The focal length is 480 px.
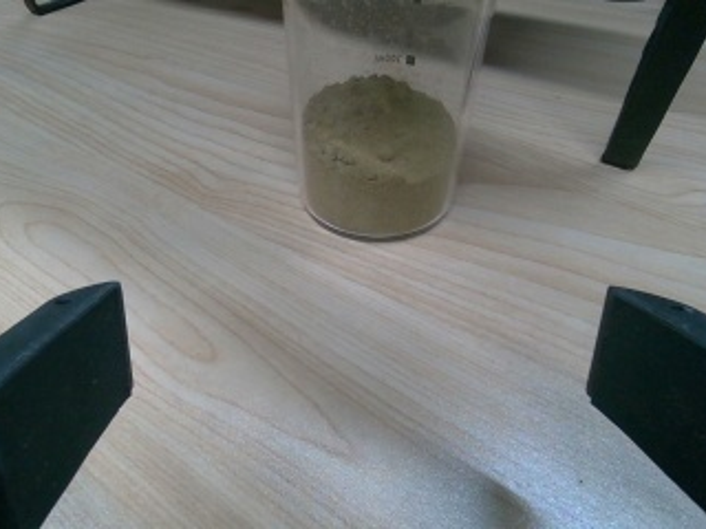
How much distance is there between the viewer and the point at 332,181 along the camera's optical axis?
188 mm

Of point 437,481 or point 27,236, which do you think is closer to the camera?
point 437,481

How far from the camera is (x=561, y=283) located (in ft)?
0.62

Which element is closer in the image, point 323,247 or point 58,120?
point 323,247

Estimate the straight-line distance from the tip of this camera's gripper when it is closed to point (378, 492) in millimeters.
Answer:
61

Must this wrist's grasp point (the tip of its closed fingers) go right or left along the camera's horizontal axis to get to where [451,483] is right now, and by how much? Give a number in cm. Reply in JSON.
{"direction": "right", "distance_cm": 2.7}

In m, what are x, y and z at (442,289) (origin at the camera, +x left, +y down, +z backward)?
(-0.033, 0.010, -0.185)

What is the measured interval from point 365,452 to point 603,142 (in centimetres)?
20.5

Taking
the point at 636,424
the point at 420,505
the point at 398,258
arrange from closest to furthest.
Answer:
the point at 636,424, the point at 420,505, the point at 398,258

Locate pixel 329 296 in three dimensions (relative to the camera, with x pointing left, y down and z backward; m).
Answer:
(0.009, 0.012, -0.182)

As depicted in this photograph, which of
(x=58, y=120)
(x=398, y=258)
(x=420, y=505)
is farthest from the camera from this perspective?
(x=58, y=120)

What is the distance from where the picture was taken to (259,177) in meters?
0.23

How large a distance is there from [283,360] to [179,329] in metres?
0.04

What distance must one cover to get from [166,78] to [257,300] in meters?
0.21

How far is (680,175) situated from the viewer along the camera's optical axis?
0.769 ft

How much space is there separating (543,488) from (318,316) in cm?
8.8

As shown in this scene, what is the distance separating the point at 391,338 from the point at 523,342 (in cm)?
4.5

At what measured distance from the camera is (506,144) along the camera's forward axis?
0.25m

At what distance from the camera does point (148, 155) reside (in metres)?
0.25

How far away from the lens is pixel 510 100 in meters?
0.29

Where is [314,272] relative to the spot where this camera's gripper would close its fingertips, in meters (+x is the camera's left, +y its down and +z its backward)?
(0.016, -0.003, -0.078)

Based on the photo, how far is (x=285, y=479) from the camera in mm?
135

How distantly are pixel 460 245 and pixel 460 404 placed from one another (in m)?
0.07

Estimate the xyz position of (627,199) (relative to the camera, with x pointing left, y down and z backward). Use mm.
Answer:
(-121, -29, -222)

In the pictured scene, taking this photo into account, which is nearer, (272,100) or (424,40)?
(424,40)

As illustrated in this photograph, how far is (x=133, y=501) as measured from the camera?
0.13m

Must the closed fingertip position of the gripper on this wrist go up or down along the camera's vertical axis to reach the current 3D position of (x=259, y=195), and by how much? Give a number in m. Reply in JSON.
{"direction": "up", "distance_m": 0.039}
